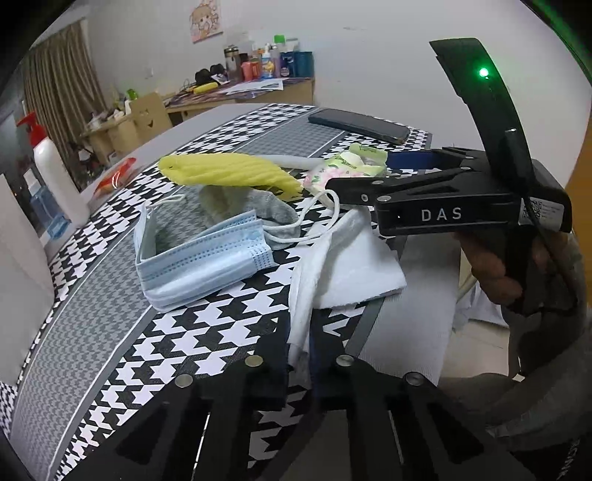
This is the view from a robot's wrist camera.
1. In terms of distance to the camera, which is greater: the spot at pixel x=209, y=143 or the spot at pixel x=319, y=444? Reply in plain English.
I think the spot at pixel x=209, y=143.
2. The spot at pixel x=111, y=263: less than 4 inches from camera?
no
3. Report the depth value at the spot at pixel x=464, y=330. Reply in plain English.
30.7 inches, roughly.
